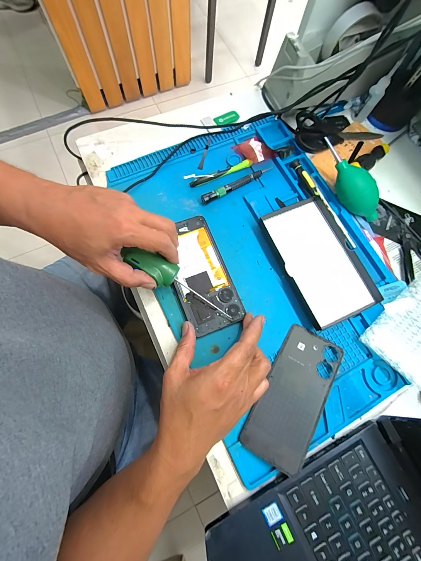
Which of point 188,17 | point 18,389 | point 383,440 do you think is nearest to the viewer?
point 18,389

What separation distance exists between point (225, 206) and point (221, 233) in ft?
0.15

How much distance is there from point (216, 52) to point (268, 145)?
171.5cm

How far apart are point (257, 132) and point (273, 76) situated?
0.10 m

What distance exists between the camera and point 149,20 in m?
1.13

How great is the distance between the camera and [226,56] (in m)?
1.58

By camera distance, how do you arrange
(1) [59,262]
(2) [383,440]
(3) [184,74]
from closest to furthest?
(2) [383,440] → (1) [59,262] → (3) [184,74]

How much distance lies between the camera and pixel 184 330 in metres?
0.31

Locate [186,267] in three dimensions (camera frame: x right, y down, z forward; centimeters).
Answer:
(-3.3, -1.9, 34.0)

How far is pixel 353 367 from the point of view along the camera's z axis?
32.6 cm

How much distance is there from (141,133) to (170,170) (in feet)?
0.29

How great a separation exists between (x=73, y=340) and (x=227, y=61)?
6.572 ft

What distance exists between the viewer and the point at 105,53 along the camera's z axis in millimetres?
1273

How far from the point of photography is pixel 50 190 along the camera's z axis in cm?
24.5

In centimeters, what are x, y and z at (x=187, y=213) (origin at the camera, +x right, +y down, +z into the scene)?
(-3.5, -10.3, 37.3)

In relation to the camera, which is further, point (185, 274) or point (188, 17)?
point (188, 17)

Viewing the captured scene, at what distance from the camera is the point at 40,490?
0.653 ft

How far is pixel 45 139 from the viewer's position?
136.0 cm

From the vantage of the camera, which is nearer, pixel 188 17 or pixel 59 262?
pixel 59 262

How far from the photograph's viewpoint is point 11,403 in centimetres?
21.0

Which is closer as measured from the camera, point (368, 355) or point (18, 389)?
point (18, 389)

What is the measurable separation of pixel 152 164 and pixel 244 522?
1.611 ft

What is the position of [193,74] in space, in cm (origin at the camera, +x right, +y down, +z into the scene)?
(-10.4, -127.3, 149.2)
